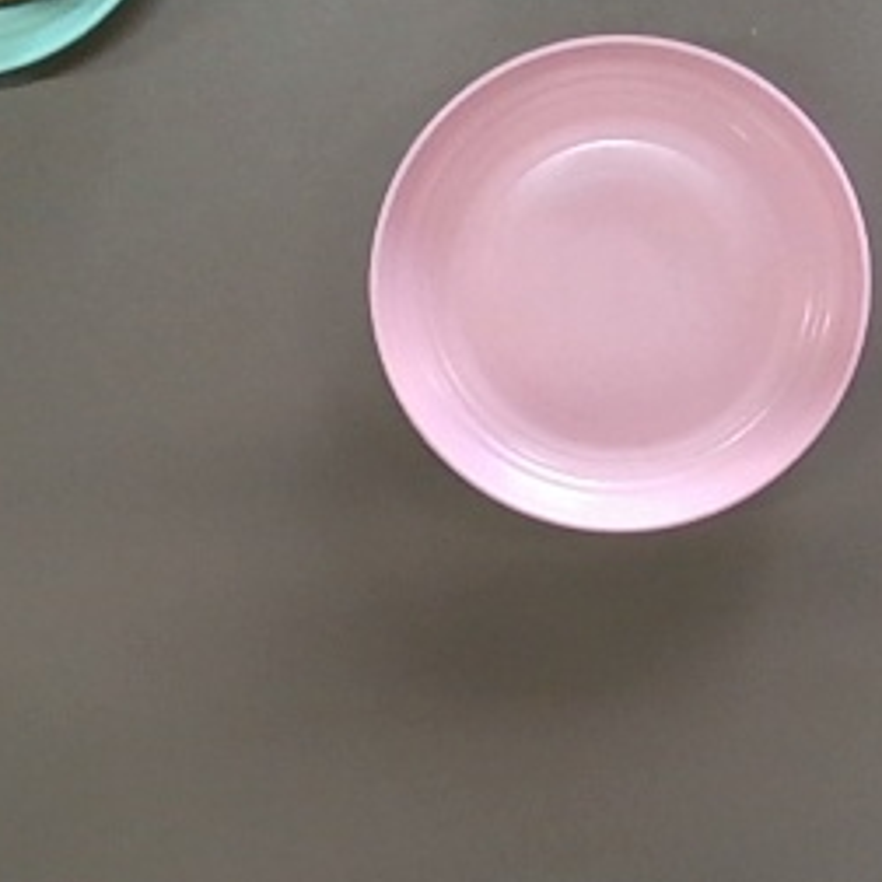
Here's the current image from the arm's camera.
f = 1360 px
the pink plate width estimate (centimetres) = 19.5
